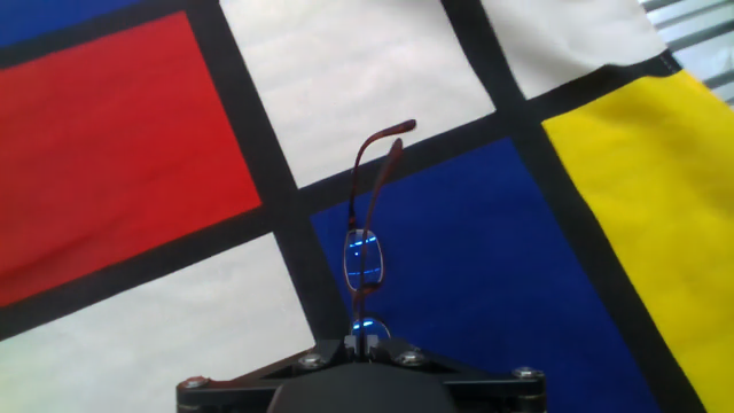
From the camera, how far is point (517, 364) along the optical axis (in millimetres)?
332

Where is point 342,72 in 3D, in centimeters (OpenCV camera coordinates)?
(-2.3, -10.4, 41.6)

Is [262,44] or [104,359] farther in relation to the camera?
[262,44]

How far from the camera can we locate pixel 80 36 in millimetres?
412

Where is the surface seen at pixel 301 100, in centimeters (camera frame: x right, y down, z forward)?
(-5.4, -7.9, 40.3)

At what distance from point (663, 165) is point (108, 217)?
1.332 ft

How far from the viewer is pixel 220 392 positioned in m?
0.117

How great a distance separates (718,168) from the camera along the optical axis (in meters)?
0.393

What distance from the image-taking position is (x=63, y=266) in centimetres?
33.8

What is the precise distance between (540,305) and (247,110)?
25.5 cm

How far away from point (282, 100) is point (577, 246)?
0.244 meters

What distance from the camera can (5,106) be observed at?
1.255 feet

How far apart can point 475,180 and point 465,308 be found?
9.6 cm

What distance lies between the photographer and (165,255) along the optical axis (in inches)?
13.61

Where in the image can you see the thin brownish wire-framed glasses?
(366,258)

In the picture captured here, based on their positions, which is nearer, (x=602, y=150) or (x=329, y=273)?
(x=329, y=273)

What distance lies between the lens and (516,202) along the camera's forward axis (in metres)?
0.380

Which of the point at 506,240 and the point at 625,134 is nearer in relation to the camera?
the point at 506,240
